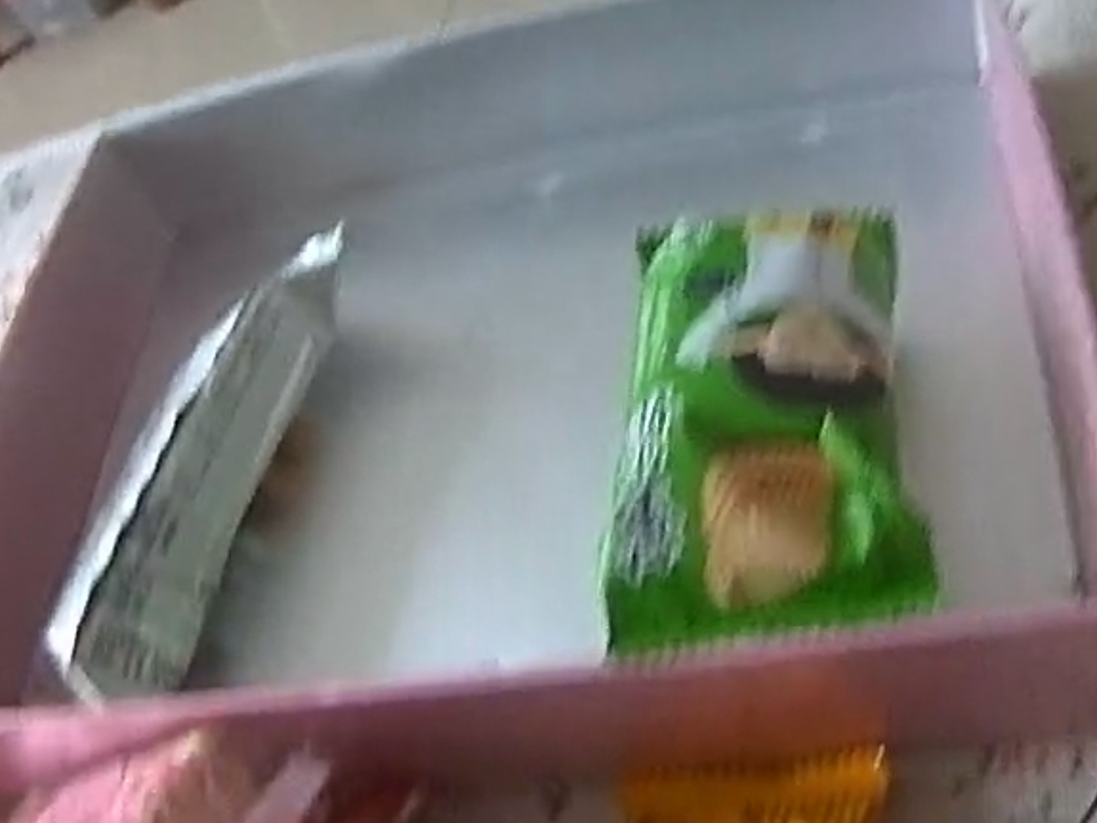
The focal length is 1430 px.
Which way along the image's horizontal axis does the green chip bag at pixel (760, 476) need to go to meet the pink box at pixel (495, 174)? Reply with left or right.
Left.
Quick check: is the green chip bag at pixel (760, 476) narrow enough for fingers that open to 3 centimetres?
No.
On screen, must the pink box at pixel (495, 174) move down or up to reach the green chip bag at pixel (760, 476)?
Down.
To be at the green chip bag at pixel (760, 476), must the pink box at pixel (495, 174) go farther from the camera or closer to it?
Closer.
